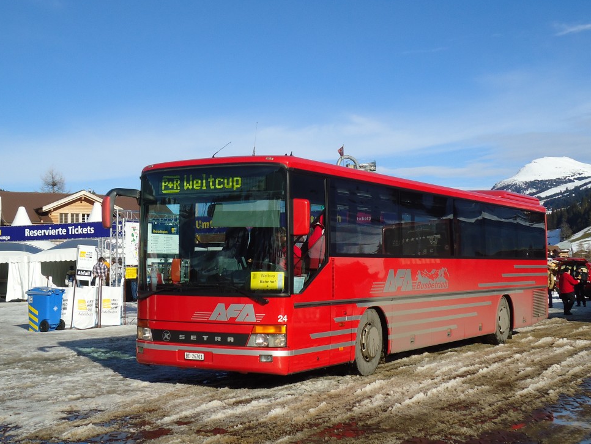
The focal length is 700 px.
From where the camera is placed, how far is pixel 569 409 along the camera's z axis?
845 cm

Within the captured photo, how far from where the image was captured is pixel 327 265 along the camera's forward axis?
32.6ft

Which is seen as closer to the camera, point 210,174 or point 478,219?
point 210,174

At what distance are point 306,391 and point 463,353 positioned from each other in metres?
5.28

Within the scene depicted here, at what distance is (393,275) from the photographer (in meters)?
11.5

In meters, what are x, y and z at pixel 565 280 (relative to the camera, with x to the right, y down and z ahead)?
(9.86, 2.12, 25.29)

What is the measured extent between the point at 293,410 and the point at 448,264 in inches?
238

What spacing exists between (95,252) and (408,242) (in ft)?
43.3

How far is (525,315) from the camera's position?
55.4 ft

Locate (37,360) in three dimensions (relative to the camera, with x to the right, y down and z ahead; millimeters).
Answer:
(-4939, 2643, 13313)

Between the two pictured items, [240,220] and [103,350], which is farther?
[103,350]

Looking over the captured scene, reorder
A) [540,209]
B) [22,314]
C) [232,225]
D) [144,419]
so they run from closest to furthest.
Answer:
[144,419] → [232,225] → [540,209] → [22,314]

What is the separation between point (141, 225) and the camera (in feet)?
33.7

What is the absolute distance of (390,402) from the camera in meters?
8.79

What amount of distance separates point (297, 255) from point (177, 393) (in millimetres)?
2550

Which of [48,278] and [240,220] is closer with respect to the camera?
[240,220]

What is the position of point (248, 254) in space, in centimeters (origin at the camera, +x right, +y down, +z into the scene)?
(-62, 43, 928)

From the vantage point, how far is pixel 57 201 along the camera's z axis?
6719 centimetres

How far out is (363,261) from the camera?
10.7 m

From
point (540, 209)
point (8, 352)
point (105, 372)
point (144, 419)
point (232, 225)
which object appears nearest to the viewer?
point (144, 419)

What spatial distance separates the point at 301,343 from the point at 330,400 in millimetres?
897

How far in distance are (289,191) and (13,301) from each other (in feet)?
108

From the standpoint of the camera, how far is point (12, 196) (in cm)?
7095
